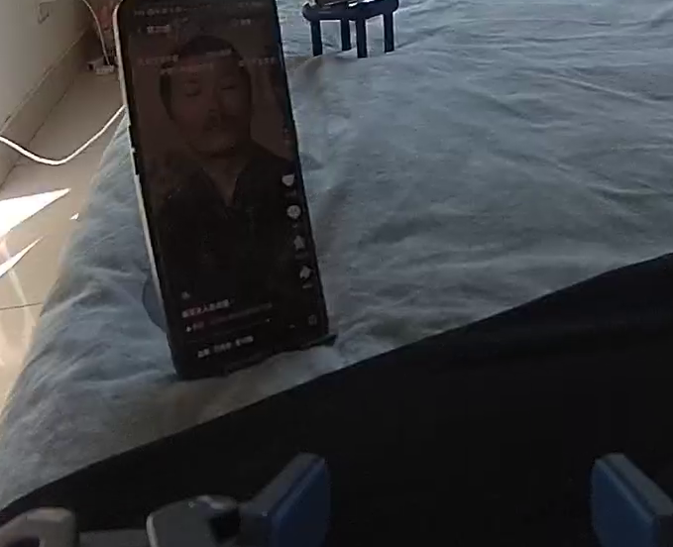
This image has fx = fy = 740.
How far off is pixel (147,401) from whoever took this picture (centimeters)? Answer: 29.5 centimeters, roughly.
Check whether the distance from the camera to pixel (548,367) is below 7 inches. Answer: No.
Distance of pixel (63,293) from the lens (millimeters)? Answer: Roughly 382 millimeters from the viewpoint.
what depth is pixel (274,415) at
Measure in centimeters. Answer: The depth is 27.7 centimeters.
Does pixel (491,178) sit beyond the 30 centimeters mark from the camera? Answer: Yes.
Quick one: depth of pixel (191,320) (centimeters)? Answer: Pixel (191,320) sits about 31.2 centimeters away.
